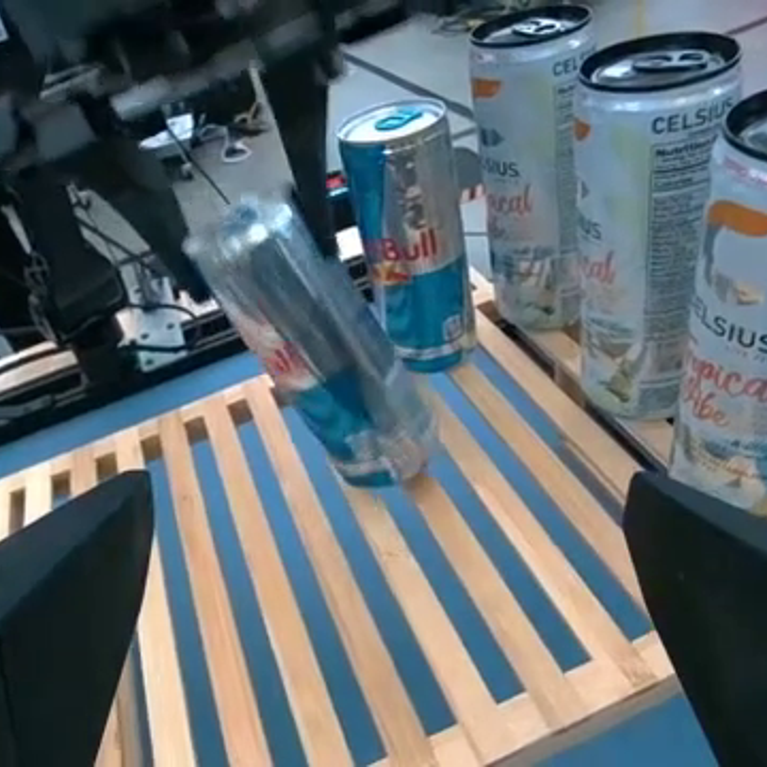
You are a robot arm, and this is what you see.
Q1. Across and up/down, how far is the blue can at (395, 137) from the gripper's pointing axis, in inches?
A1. The gripper should go 0.6 inches right and 2.1 inches up.

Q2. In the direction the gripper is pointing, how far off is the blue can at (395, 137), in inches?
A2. Still 9.0 inches.

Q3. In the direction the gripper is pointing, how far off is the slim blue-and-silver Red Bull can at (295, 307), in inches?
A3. Still 5.9 inches.

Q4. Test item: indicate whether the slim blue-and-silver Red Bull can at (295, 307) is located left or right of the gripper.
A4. Easy: left.

